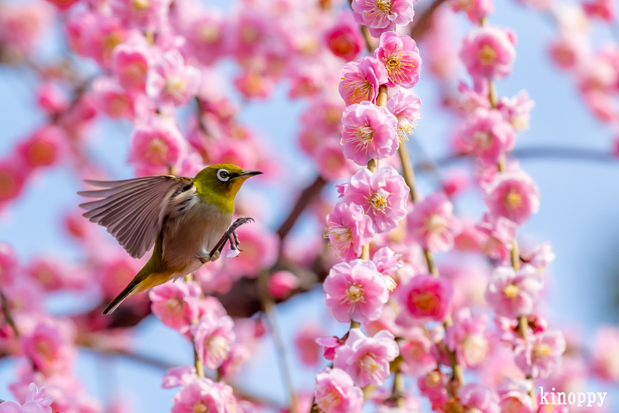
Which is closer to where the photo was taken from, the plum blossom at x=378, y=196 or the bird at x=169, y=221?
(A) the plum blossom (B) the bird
A
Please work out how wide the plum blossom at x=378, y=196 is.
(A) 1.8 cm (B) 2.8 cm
B
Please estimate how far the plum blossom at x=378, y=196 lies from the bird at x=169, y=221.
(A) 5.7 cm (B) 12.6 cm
B
